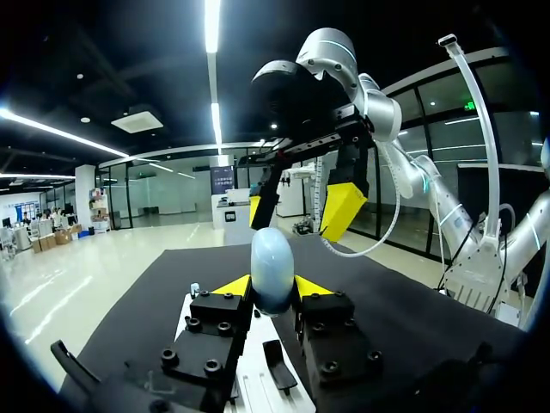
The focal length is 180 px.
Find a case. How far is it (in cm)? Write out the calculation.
Position in the image: (273, 269)
Edge pixels: (251, 271), (293, 271)
Size in the image = 293 − 251 = 42 px
Physical size ≈ 2.4 cm
Depth = focal length × physical size ÷ size in the image = 180 × 2.4 ÷ 42 = 10.3 cm
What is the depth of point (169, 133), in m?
3.866
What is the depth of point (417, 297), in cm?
24.7
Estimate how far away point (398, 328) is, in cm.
18.8
